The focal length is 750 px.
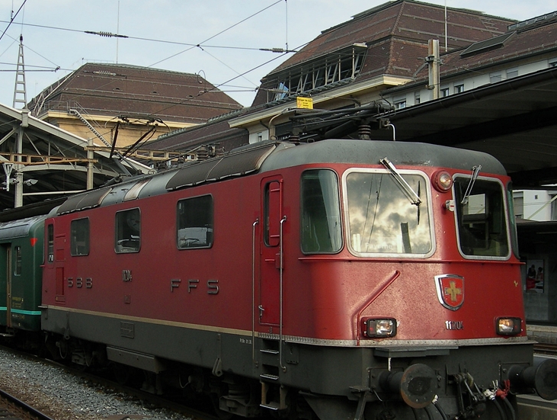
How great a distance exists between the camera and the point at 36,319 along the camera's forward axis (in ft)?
51.9

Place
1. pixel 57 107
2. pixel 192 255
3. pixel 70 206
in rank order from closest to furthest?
pixel 192 255 → pixel 70 206 → pixel 57 107

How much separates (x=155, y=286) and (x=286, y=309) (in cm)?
314

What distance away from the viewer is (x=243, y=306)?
8.30 meters

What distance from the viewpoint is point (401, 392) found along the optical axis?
6591 millimetres

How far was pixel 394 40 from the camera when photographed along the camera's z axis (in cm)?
3689

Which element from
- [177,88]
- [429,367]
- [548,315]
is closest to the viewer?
[429,367]

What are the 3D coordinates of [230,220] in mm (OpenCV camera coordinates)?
(-552, 123, 8603)

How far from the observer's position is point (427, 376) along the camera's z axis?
21.9ft

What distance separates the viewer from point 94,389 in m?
12.4

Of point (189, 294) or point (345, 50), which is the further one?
point (345, 50)

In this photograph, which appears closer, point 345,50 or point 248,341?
point 248,341

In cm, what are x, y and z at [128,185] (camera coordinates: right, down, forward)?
(-235, -38, 1165)

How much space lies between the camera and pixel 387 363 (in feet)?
23.0

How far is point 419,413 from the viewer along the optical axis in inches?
275

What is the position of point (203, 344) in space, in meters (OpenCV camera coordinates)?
(-0.91, 1.63, 8.96)

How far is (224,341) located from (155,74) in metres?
53.3

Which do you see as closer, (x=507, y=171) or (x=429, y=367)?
(x=429, y=367)

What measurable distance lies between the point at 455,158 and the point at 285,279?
220cm

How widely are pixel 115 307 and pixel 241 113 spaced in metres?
28.6

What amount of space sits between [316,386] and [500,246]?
2.58 meters

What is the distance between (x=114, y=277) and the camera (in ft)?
37.5

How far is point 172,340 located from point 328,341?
3.24 m
